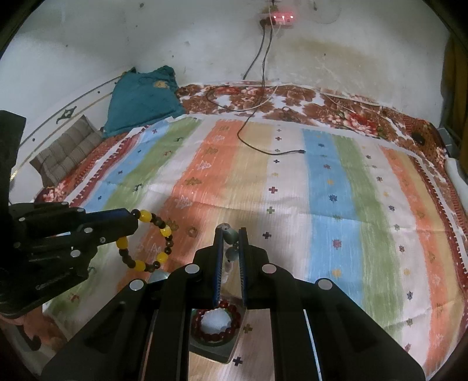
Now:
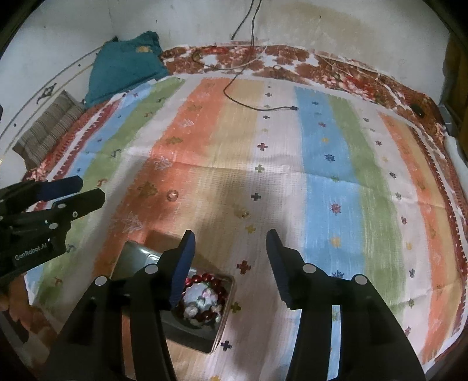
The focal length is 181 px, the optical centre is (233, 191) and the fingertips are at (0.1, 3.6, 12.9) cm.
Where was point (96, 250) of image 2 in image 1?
[120, 274]
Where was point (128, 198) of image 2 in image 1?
[152, 231]
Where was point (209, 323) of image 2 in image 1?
[224, 342]
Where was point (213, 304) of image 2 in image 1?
[229, 327]
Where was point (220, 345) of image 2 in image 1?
[232, 361]
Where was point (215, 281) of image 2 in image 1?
[231, 307]
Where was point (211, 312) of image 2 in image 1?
[226, 333]
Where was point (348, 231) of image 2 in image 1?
[349, 264]
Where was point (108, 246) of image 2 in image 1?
[132, 271]
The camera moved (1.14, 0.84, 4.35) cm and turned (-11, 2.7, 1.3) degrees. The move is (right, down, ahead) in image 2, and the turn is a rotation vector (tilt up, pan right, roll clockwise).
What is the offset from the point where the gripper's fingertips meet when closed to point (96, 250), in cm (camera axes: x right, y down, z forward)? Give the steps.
Same point in image 1: (120, 274)
Lens distortion: too large to triangulate
Estimated depth ≈ 22.8 cm
Right of the camera ≈ -23.2 cm
Down from the camera ≈ 10.0 cm
Offset = (right, down, depth) - fingertips = (-23.2, 10.0, 22.8) - (0.1, 3.6, 12.9) = (-23.3, 6.4, 9.9) cm
Between the fingers? no
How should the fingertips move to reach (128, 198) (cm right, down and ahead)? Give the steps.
Same point in image 1: (152, 231)
Lens distortion: too large to triangulate
Estimated depth ≈ 28.7 cm
Right of the camera ≈ -19.0 cm
Down from the camera ≈ 1.2 cm
Offset = (right, down, depth) - fingertips = (-19.0, 1.2, 28.7) - (0.1, 3.6, 12.9) = (-19.1, -2.4, 15.8) cm
Between the fingers? no
